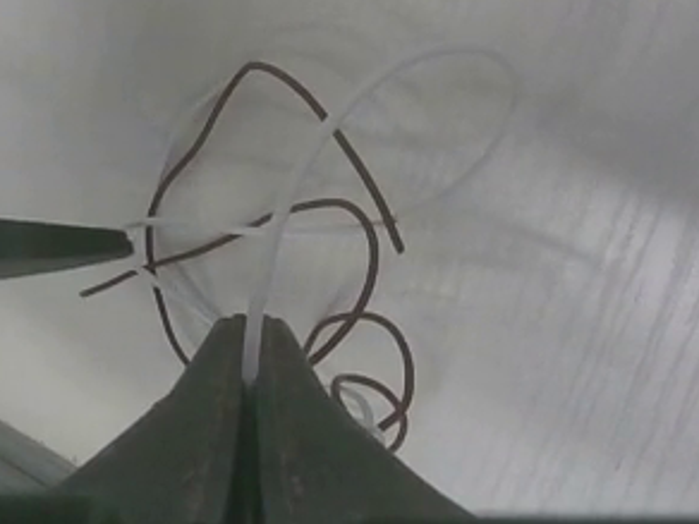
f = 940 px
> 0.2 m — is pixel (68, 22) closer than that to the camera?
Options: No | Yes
No
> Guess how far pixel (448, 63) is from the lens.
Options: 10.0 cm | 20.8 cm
20.8 cm
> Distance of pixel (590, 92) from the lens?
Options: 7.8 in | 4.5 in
7.8 in
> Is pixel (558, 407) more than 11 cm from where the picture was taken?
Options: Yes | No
Yes
